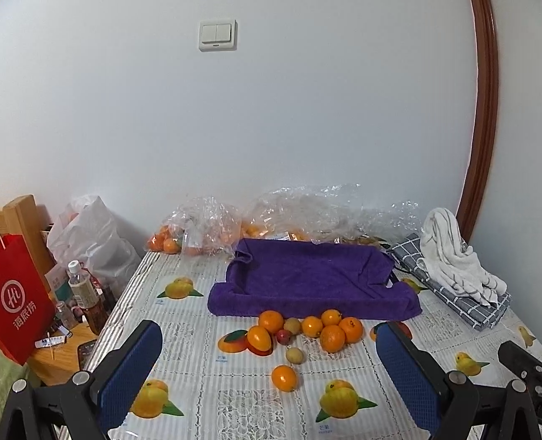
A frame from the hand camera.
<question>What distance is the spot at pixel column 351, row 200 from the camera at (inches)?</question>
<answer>24.4</answer>
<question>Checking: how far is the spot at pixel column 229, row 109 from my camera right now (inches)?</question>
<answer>23.0</answer>
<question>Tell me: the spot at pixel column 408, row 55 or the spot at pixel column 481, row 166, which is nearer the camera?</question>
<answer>spot at pixel column 408, row 55</answer>
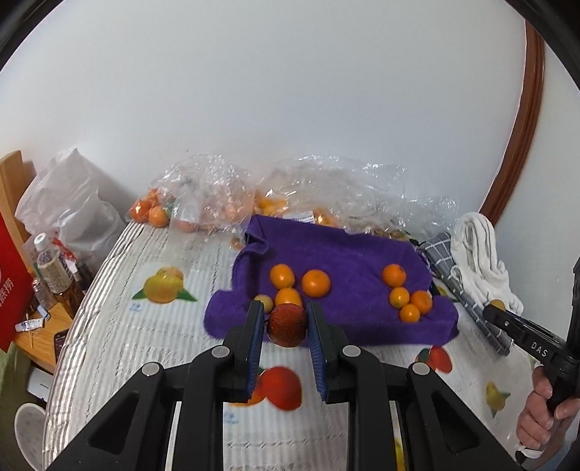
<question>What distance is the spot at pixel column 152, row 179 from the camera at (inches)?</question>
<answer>17.4</answer>
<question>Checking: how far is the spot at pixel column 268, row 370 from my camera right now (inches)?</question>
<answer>8.5</answer>
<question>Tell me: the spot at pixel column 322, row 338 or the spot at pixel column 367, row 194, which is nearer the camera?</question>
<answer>spot at pixel column 322, row 338</answer>
